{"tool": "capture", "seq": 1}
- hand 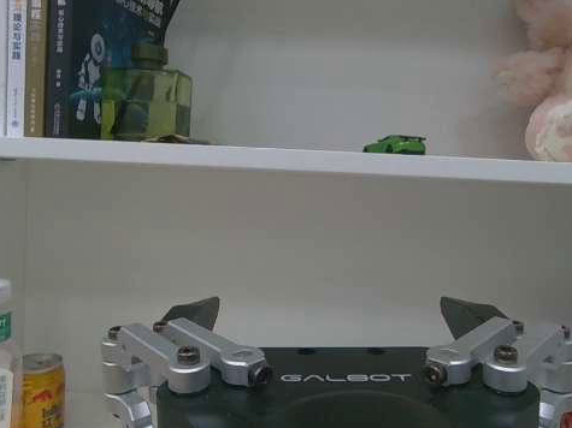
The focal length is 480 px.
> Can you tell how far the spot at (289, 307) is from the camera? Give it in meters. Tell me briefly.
Estimated at 0.661 metres.
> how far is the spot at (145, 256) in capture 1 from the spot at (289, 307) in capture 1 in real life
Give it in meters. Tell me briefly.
About 0.212 metres.
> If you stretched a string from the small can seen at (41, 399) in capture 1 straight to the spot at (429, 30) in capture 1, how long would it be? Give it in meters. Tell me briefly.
Looks like 0.650 metres.
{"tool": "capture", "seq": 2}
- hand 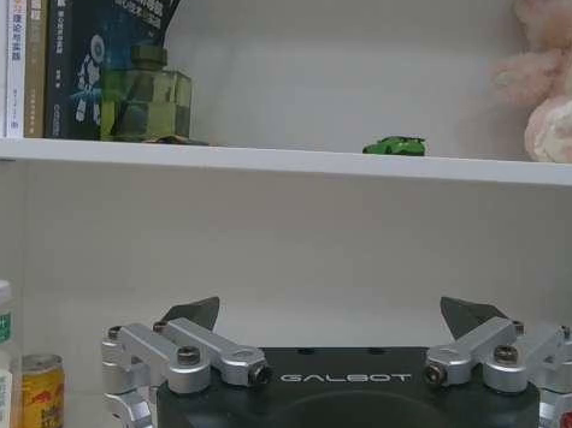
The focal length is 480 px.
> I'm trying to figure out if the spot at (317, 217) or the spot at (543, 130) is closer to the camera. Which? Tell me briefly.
The spot at (543, 130) is nearer the lens.
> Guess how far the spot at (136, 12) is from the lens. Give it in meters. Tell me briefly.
It's roughly 0.579 metres from the lens.
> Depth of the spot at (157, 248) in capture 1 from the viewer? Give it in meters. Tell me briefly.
I'd estimate 0.670 metres.
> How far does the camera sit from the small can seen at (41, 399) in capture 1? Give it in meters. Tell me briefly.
0.548 metres or so.
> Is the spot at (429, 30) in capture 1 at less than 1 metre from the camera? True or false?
true
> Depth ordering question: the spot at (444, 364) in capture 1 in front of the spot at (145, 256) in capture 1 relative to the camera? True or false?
true
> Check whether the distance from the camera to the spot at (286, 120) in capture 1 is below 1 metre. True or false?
true
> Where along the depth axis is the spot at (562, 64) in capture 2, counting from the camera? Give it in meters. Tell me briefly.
About 0.515 metres.
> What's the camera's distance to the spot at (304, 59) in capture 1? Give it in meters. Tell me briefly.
Roughly 0.632 metres.
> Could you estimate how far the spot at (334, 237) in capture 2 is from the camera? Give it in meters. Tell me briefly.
Around 0.649 metres.
